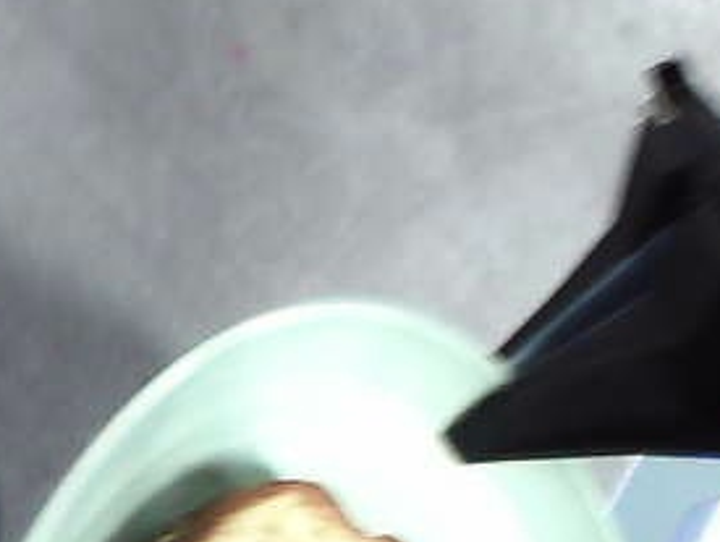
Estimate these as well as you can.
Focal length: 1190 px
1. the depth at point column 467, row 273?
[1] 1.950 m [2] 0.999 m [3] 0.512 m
[3] 0.512 m
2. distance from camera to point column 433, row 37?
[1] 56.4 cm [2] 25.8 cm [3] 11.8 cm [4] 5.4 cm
[1] 56.4 cm
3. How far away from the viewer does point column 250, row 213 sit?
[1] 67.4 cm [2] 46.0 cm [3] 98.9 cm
[2] 46.0 cm
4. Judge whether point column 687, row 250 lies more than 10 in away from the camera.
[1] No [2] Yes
[1] No
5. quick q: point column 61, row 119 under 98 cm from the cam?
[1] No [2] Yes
[2] Yes
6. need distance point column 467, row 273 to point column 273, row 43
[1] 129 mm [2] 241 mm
[1] 129 mm
